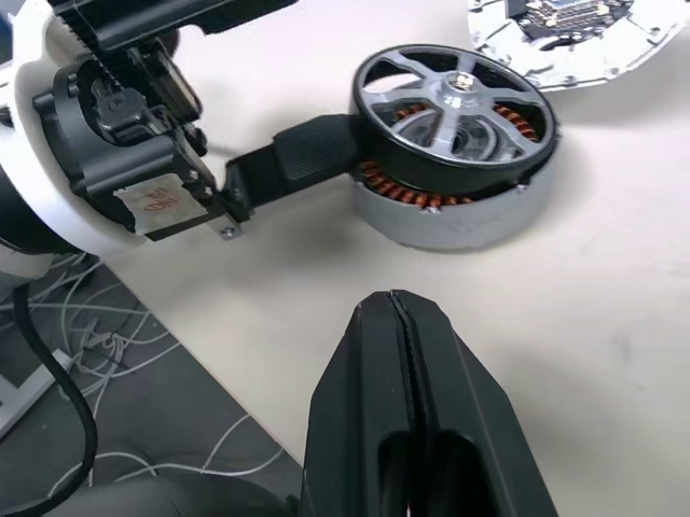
Input: which is nearer, the spot at column 294, row 189 or the spot at column 128, row 108
Output: the spot at column 128, row 108
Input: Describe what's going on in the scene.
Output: A black and white robot arm reaches in from the upper left, with its black gripper at a motor part that has a silver spoked top and copper windings, over a grey ring-shaped base on a pale table. Another black gripper points in from the bottom, and a round silver part with a circuit board is partly visible at the top right. Loose white cables lie on the grey floor at the lower left.
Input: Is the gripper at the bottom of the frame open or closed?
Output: It's closed, with the two black fingers together at the tip.
Input: Work out how far the spot at column 556, row 70 is from the camera's viewpoint.
Output: 6.9 inches
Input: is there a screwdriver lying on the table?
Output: No, none in view.
Input: Check if the housing at column 453, row 210 is closer to camera than the spot at column 129, row 144.
Output: no
